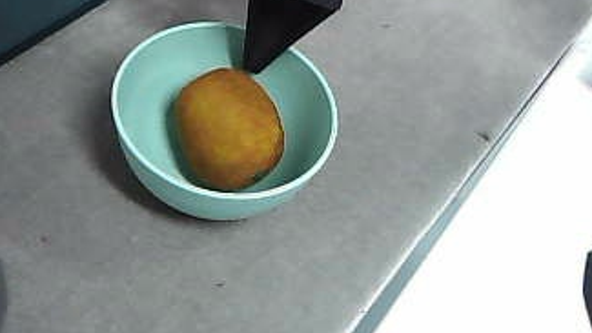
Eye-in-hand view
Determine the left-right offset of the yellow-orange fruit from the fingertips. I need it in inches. 1.4 in to the left
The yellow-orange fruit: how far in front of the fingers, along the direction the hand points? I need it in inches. Approximately 11.7 in
